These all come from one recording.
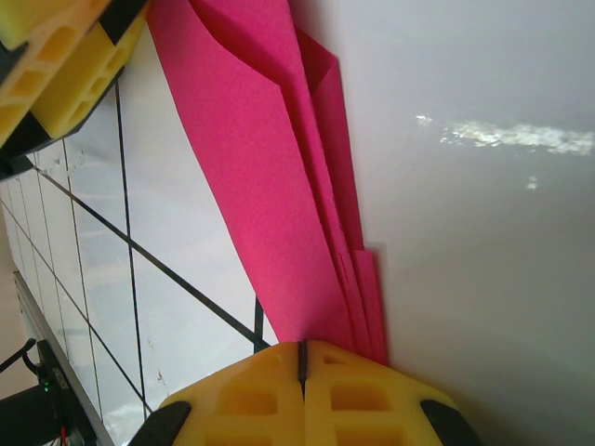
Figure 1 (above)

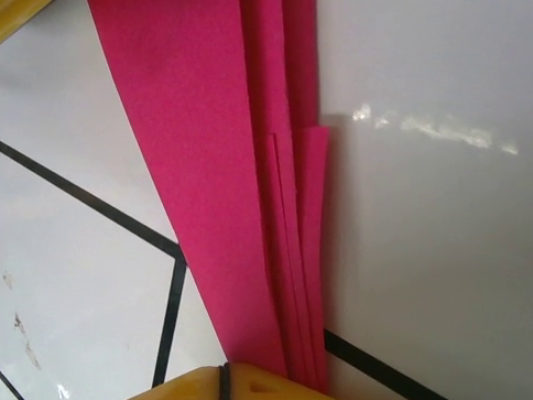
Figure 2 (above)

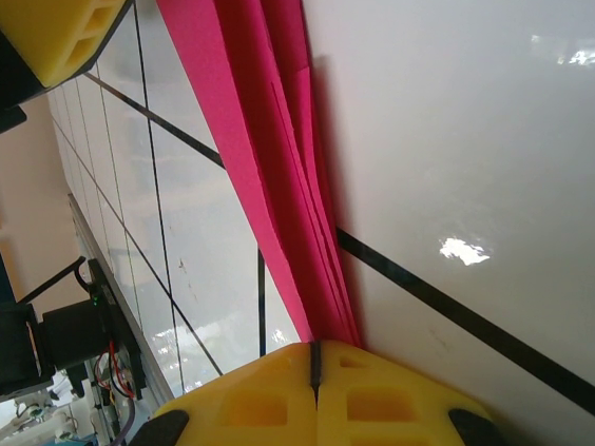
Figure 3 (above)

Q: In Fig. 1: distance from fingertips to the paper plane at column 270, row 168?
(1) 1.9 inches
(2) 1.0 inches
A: (1) 1.9 inches
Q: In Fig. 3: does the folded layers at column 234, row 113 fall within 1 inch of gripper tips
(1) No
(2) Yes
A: (1) No
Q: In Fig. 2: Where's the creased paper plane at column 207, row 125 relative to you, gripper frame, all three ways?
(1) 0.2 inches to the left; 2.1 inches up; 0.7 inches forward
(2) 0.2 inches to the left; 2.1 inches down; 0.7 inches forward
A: (1) 0.2 inches to the left; 2.1 inches up; 0.7 inches forward
